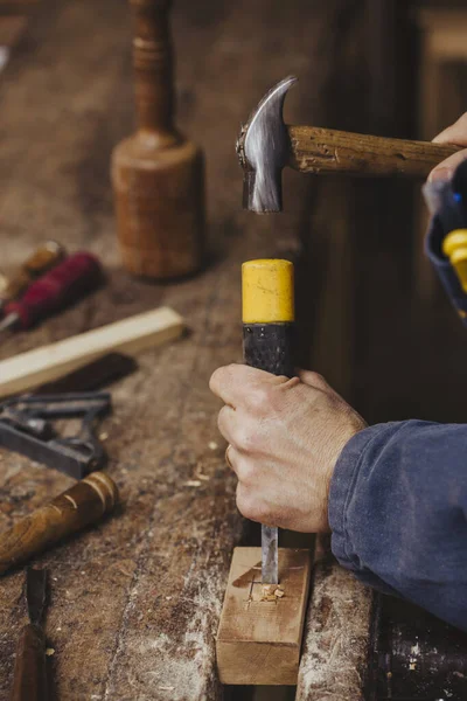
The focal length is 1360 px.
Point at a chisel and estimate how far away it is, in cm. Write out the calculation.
Pixel: (270, 348)
Opposite edges: (267, 259), (270, 582)
Span in the image = √((270 − 267)² + (582 − 259)²) = 323 px
Real span ≈ 23.2 cm
Depth = focal length × real span ÷ span in the image = 1360 × 23.2 ÷ 323 = 97.7 cm
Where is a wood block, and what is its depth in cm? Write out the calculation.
Pixel: (263, 622)
Opposite edges: (250, 684), (279, 548)
Span in the image = √((279 − 250)² + (684 − 548)²) = 139 px
Real span ≈ 9.7 cm
Depth = focal length × real span ÷ span in the image = 1360 × 9.7 ÷ 139 = 94.9 cm
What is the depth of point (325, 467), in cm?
95.7
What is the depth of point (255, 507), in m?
0.97
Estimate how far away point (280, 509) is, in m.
0.97
